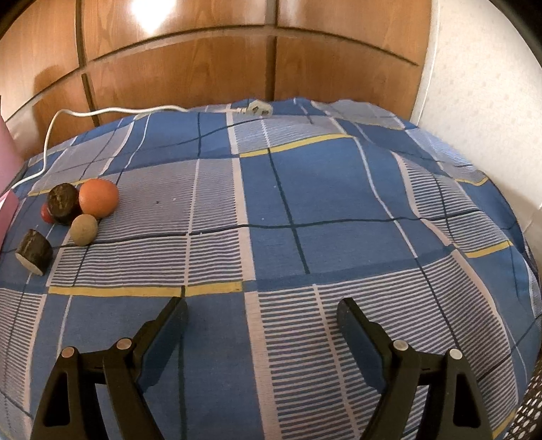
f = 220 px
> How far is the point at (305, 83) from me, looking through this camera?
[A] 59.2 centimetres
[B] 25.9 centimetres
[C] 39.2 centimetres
[C] 39.2 centimetres
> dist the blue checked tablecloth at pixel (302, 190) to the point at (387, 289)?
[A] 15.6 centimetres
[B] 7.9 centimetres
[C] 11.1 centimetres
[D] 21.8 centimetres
[C] 11.1 centimetres
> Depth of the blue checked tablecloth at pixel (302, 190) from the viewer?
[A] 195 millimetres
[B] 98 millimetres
[A] 195 millimetres
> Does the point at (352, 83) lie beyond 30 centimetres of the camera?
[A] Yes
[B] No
[A] Yes
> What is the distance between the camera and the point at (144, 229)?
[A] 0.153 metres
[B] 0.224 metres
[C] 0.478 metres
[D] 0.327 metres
[A] 0.153 metres
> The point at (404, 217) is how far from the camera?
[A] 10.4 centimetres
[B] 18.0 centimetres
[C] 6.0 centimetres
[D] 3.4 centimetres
[B] 18.0 centimetres
